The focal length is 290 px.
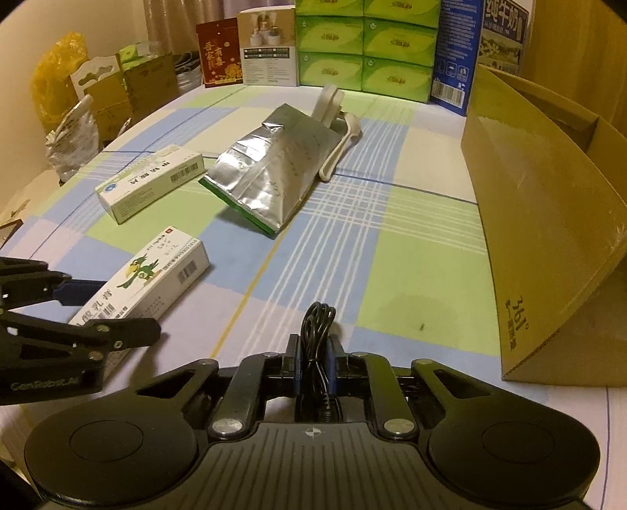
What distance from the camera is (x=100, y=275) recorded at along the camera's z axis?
0.701 feet

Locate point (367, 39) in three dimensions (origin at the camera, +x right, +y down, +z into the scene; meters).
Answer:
(0.102, -0.424, 0.406)

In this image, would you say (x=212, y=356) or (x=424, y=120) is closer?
(x=212, y=356)

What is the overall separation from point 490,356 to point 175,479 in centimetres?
19.1

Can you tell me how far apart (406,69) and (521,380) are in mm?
529

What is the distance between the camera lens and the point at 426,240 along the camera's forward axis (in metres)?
0.236

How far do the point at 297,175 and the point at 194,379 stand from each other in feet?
0.722

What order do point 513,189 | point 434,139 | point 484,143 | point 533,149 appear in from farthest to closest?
1. point 434,139
2. point 484,143
3. point 513,189
4. point 533,149

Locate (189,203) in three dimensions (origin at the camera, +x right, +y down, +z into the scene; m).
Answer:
(-0.125, -0.070, 0.276)

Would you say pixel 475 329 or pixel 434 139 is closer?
pixel 475 329

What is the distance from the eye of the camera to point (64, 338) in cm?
9.7

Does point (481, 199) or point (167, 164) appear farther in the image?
point (167, 164)

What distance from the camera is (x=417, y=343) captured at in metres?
0.174

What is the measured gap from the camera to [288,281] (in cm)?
20.9

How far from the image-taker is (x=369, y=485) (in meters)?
0.041

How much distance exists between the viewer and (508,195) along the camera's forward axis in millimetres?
185

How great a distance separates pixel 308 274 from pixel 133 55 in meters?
1.504

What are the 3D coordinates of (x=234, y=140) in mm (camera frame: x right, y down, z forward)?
(-106, -179, 364)

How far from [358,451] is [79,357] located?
0.119 meters

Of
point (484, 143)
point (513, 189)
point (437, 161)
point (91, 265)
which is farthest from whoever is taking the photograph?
point (437, 161)

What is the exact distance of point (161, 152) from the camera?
0.313 m

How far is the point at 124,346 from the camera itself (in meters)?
0.137

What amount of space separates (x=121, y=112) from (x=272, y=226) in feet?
3.758
